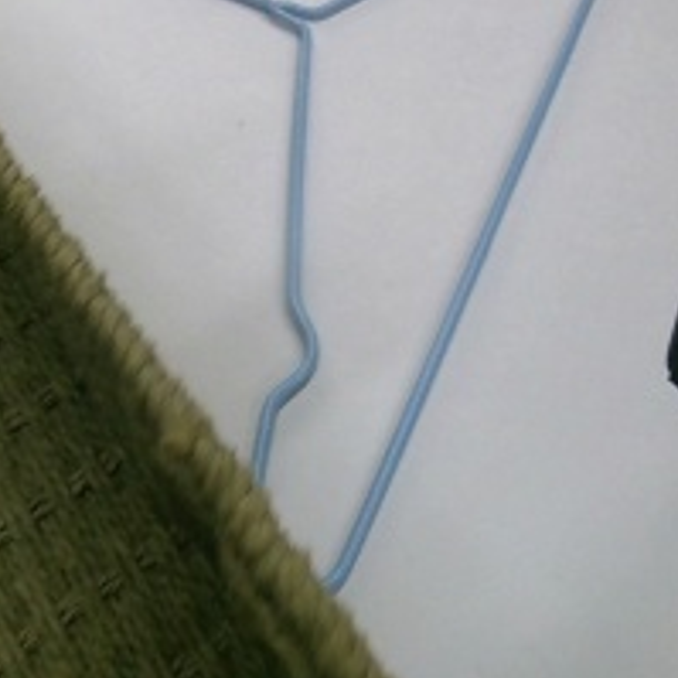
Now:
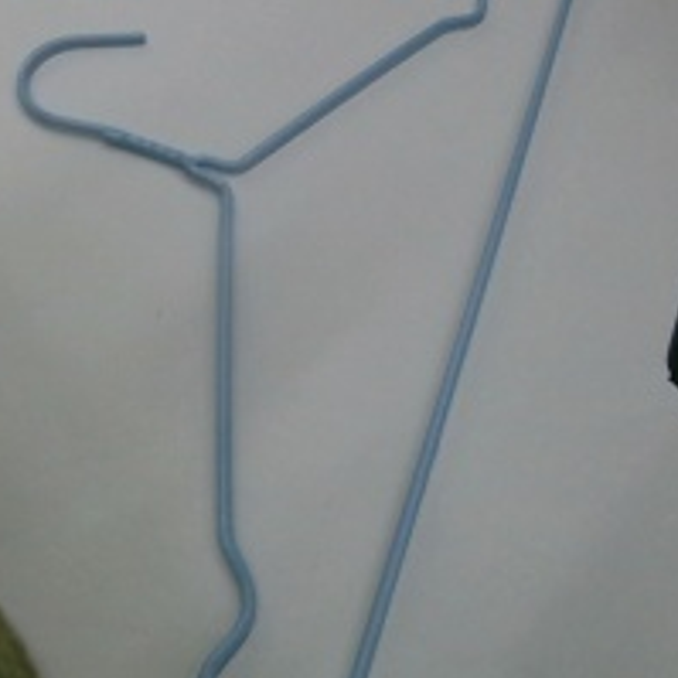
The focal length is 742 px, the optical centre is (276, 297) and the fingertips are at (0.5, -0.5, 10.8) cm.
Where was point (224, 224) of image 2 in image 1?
[302, 59]
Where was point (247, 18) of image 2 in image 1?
out of view
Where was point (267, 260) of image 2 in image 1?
[340, 91]
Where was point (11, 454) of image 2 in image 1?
[105, 220]
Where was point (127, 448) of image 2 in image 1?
[207, 224]
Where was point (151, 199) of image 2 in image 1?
[237, 33]
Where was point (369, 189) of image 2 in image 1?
[436, 42]
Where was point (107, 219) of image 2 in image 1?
[196, 45]
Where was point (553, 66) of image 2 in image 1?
out of view
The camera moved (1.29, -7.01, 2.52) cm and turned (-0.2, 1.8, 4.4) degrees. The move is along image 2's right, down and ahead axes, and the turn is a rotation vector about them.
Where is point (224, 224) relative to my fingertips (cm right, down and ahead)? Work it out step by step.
Same point in image 1: (302, 59)
Lens distortion: small
Corrected for the turn = (302, 59) rotated by (0.2, -1.8, -4.4) degrees = (260, 56)
Shift in y = 56 − 224 = -168 px
Pixels from centre = 56 − 297 = -241 px
Depth = (focal length × move down − pixels from centre × move ahead) ÷ shift = (742 × (-7.01) − (-241) × 2.52) ÷ (-168) = (-5201.42 − (-607.32)) ÷ (-168) = -4594.1 ÷ (-168) = 27.3 cm
Right of the camera = (x − centre x) × depth ÷ focal length = (224 − 276) × 27.3 ÷ 742 = -1.9 cm
Down from the camera = (y − centre y) × depth ÷ focal length = (224 − 297) × 27.3 ÷ 742 = -2.7 cm
Offset = (right, down, depth) − fingertips = (-1.9, -2.7, 27.3) − (0.5, -0.5, 10.8) = (-2.4, -2.2, 16.5) cm
Between the fingers? no
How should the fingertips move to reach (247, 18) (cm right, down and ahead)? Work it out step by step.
Same point in image 1: out of view, so can't triangulate
Depth ≈ 32.4 cm
Right of the camera = (x − centre x) × depth ÷ focal length = (247 − 276) × 32.4 ÷ 742 = -1.3 cm
Down from the camera = (y − centre y) × depth ÷ focal length = (18 − 297) × 32.4 ÷ 742 = -12.2 cm
Offset = (right, down, depth) − fingertips = (-1.3, -12.2, 32.4) − (0.5, -0.5, 10.8) = (-1.8, -11.7, 21.6) cm
Between the fingers? no
